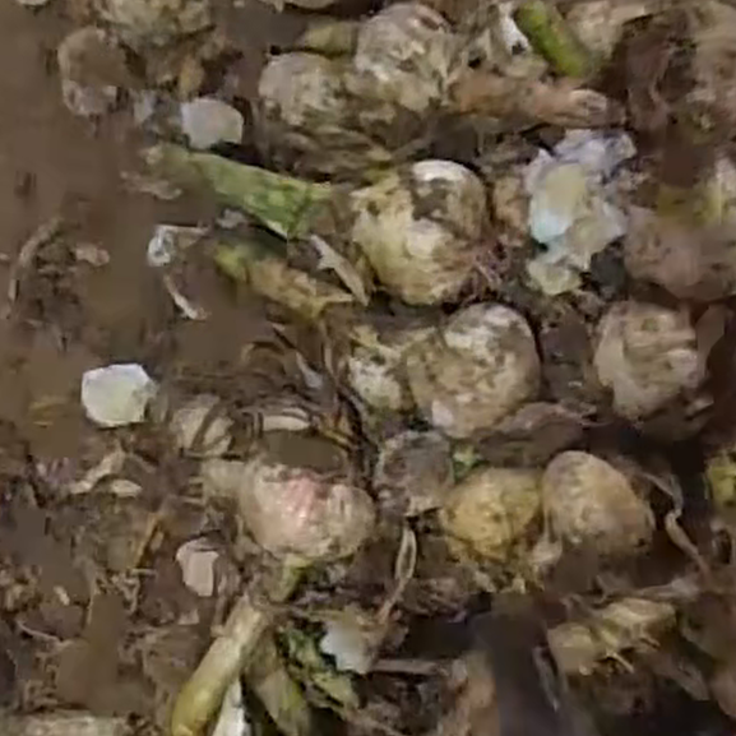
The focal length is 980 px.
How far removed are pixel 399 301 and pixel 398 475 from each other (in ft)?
0.25

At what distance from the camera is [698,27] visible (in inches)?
15.05

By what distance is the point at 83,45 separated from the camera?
470mm

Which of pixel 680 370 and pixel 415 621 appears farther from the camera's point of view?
pixel 415 621

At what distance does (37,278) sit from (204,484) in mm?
133

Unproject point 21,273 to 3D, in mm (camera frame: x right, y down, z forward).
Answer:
(-172, -47, 474)

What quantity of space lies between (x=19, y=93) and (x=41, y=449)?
18.0 centimetres

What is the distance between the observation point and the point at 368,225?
392 millimetres

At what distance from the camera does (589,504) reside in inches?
14.61

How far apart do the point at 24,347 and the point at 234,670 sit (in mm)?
185

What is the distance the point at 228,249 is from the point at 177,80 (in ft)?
0.32

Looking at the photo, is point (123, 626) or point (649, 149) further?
point (123, 626)

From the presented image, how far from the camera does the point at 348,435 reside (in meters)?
0.42

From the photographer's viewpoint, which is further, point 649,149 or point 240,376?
point 240,376

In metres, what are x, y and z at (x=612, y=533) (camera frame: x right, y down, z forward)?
(0.091, 0.061, 0.371)

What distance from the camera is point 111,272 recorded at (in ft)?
1.56

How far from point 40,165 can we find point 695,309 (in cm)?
31.6

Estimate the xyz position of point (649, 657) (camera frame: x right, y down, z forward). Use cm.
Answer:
(10.0, 10.3, 35.8)

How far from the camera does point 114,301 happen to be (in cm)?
47.5

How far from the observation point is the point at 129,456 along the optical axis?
463 millimetres

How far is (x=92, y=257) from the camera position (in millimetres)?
476
